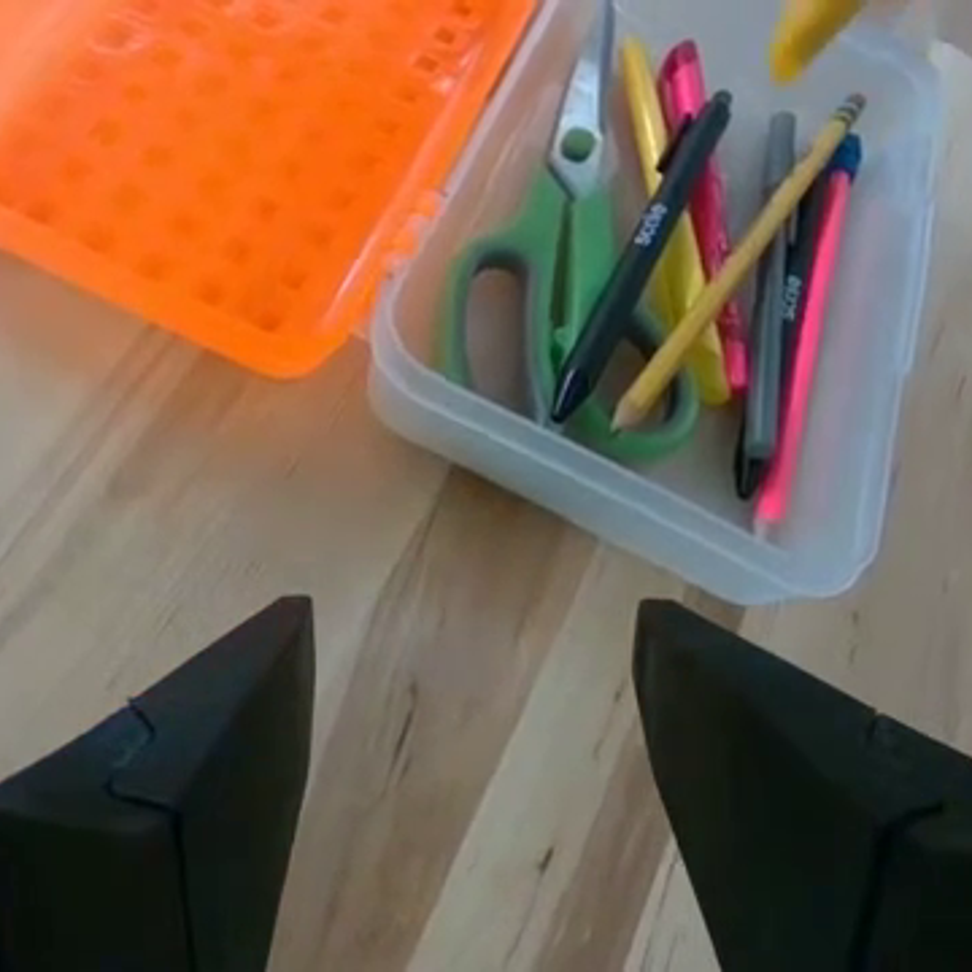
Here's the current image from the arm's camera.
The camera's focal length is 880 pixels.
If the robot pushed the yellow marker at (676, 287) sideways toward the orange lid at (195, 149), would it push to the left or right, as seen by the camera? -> left
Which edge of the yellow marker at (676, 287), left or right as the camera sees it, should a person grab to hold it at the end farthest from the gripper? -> right
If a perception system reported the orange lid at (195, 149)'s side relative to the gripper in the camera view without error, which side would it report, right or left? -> left
